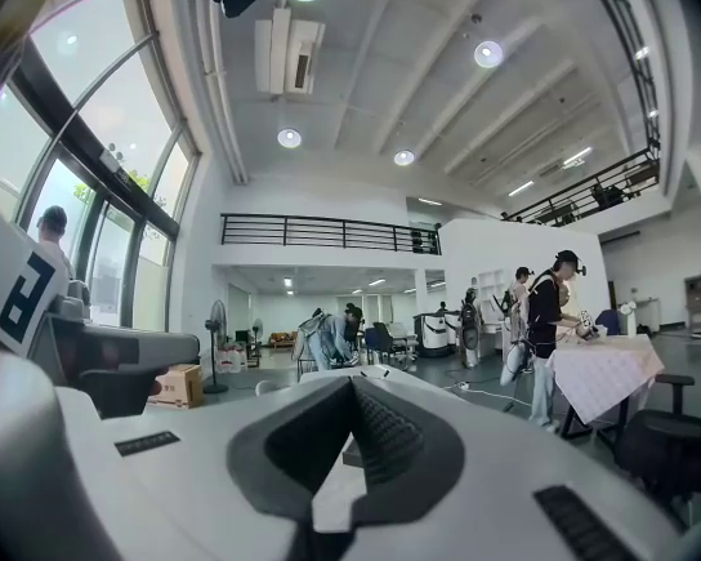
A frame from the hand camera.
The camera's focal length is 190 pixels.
Input: Check the photo: how much farther is the spot at pixel (x=410, y=174) than the spot at pixel (x=385, y=107)? Give it in m.
Output: 1.85 metres
Input: How much is the distance from the spot at pixel (x=459, y=146) to the spot at pixel (x=472, y=235)? Give it in m.
Output: 3.09 metres
Input: How much larger is the depth of the spot at pixel (x=459, y=146) than that of the spot at pixel (x=219, y=379)? Give it in m.
Output: 1.75 metres
Input: Which is the far one, the spot at pixel (x=366, y=120) or the spot at pixel (x=232, y=335)?
Output: the spot at pixel (x=232, y=335)
Input: Are the camera and the spot at pixel (x=472, y=235) separated by more than 3 metres?
Output: yes
Input: Please compute the straight-line distance between the spot at pixel (x=232, y=335) and the spot at pixel (x=366, y=120). Give it in m.
Output: 7.29 metres
Input: Give me the direct distance from the spot at pixel (x=219, y=379) to the spot at pixel (x=385, y=107). Give it in m.
Output: 7.21 metres
